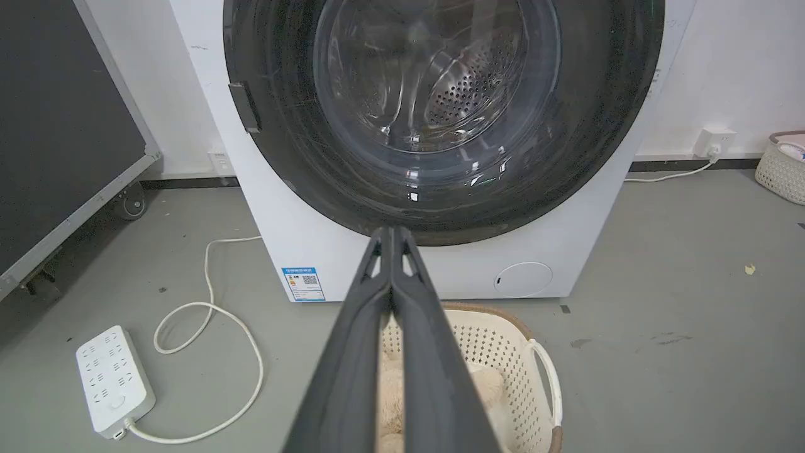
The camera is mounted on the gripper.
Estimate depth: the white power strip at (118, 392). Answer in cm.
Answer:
about 54.4 cm
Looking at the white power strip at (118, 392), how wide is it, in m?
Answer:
about 0.108 m
